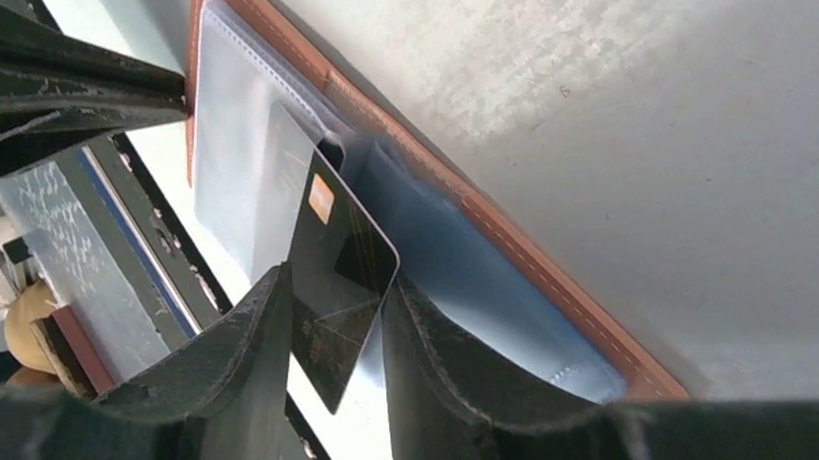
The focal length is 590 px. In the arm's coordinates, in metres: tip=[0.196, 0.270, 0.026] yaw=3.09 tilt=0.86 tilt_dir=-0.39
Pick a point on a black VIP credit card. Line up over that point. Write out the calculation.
Black VIP credit card: at (343, 254)
Where the gripper would land: (345, 270)
Offset right in the image ≈ -0.001 m
Offset up in the image ≈ 0.004 m
Image right, in the arm's axes = (cos(yaw), sin(yaw)) = (cos(3.09), sin(3.09)) = (-0.999, 0.052)
Image up, in the arm's axes = (-sin(yaw), cos(yaw)) = (-0.052, -0.999)
Move = offset right · image right + offset up · image up = -0.001 · (-0.999, 0.052) + 0.004 · (-0.052, -0.999) = (0.001, -0.004) m
Goal = tip + move = (0.196, 0.270) + (0.001, -0.004) = (0.197, 0.266) m
Distance to move = √(0.001² + (-0.004)²) = 0.004 m
Lined up to begin with (within 0.02 m)? 0.004 < 0.02, so yes
